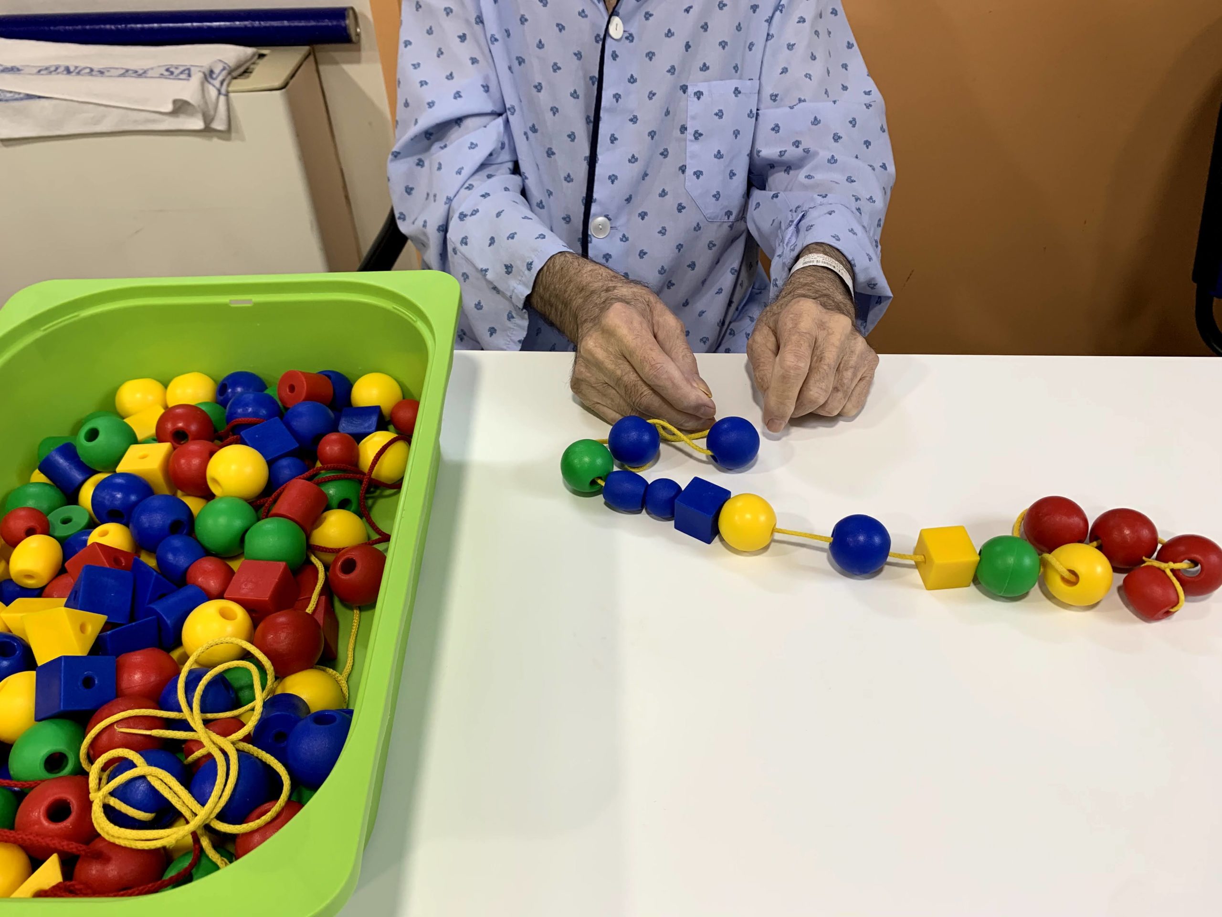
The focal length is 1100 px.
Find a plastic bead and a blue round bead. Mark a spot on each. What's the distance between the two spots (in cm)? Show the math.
Plastic bead: at (1084, 573), depth: about 47.2 cm
Blue round bead: at (243, 786), depth: about 42.9 cm
Gap in the image plane: about 35.6 cm
Depth gap = 47.2 - 42.9 = 4.3 cm
Straight-line distance = sqrt(gap in the image plane^2 + depth gap^2) = sqrt(35.6^2 + 4.3^2) = 35.9 cm
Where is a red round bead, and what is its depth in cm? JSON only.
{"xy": [118, 867], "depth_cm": 41.2}
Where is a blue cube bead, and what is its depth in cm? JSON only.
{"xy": [73, 685], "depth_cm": 46.5}
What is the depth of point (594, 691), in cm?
45.1
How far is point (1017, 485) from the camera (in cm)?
53.6
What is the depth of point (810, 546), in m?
0.511
